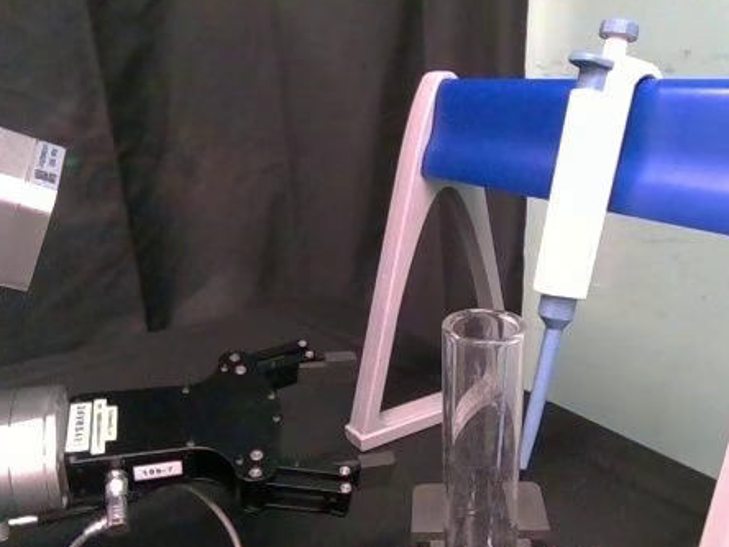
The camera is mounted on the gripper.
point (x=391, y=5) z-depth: 76.3 centimeters
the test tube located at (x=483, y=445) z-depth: 13.0 centimeters
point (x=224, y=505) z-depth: 43.5 centimeters
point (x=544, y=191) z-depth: 36.2 centimeters
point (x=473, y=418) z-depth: 12.8 centimeters
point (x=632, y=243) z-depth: 78.1 centimeters
